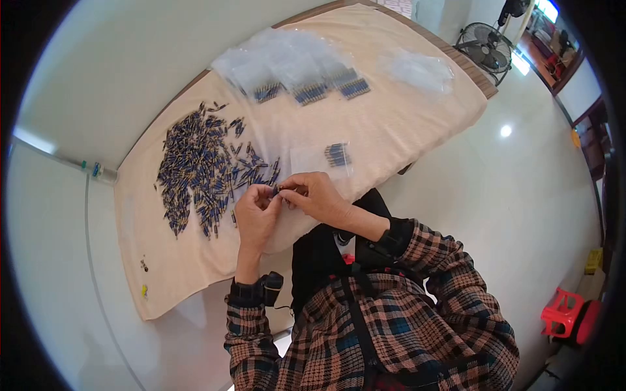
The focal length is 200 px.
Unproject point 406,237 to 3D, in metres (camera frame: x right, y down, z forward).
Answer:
(0.150, 0.062, 0.295)

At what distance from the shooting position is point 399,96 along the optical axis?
374 mm

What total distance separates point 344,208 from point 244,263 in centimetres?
18.7

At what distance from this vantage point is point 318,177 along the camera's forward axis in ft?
1.046

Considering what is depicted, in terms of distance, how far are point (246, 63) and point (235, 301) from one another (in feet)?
1.714

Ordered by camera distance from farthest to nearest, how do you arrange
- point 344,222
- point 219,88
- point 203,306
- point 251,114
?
1. point 203,306
2. point 219,88
3. point 251,114
4. point 344,222

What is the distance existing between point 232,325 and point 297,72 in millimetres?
549

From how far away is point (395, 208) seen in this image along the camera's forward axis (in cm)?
130.2

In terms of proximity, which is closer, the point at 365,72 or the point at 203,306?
the point at 365,72

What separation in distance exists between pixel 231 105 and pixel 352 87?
0.321 m

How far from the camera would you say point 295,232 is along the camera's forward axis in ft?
1.243

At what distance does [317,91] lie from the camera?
1.337 feet

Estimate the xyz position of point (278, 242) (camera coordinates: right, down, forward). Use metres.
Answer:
(-0.067, 0.083, 0.379)

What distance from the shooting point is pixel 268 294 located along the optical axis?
13.03 inches

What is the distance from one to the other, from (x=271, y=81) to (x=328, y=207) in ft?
1.131

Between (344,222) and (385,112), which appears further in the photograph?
(385,112)

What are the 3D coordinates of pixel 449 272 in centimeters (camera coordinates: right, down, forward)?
(22.2, 11.9, 25.5)

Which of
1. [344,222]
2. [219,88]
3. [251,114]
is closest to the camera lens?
[344,222]

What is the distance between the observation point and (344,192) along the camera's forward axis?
0.367m

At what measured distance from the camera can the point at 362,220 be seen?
1.006 ft

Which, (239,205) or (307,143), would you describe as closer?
(239,205)

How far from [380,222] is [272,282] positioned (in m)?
0.209

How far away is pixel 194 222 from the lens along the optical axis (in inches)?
16.64
